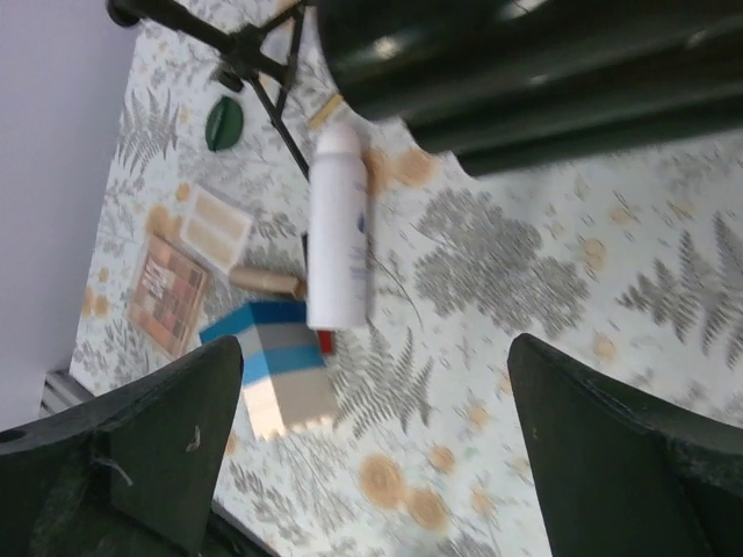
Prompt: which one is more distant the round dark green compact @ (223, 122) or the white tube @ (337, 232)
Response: The round dark green compact lies farther out.

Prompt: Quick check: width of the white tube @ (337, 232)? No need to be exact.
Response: 4 cm wide.

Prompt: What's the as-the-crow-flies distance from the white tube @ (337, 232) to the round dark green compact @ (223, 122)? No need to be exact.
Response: approx 20 cm

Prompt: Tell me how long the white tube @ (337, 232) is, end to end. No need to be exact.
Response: Best guess, 15 cm.

